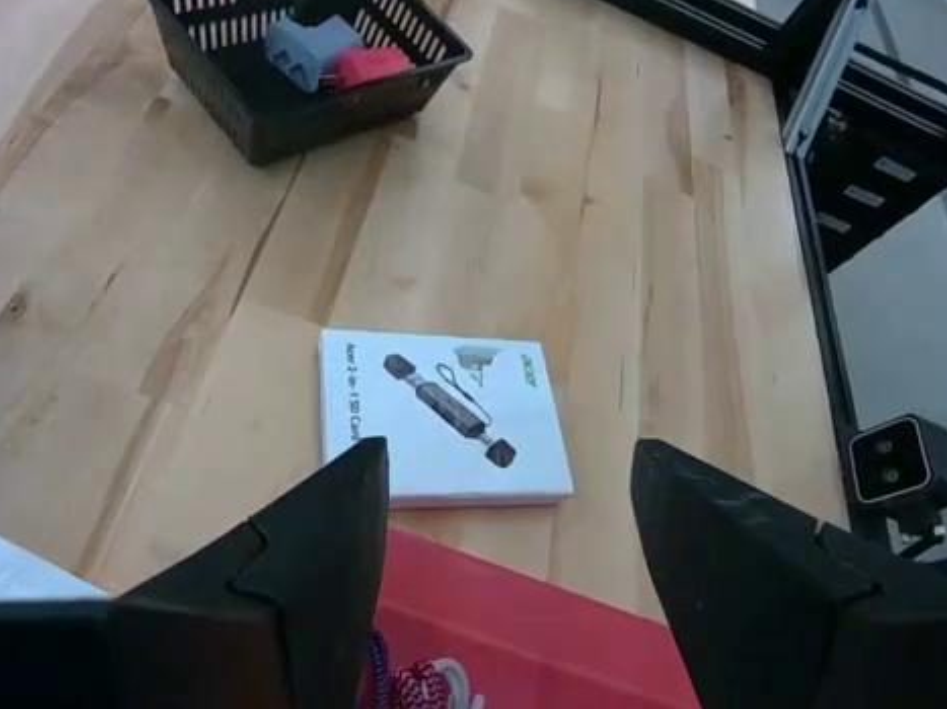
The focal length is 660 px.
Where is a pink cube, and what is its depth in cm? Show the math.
Pixel: (372, 63)
Edge pixels: (334, 74), (404, 53)
Size in pixels = sqrt((404 - 334)^2 + (74 - 53)^2) = 73 px
Real size: about 4.4 cm
Distance from the camera = focal length * real size / size in pixels = 660 * 4.4 / 73 = 39.8 cm
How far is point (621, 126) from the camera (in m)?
0.504
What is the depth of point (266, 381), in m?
0.302
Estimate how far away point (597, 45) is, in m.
0.554
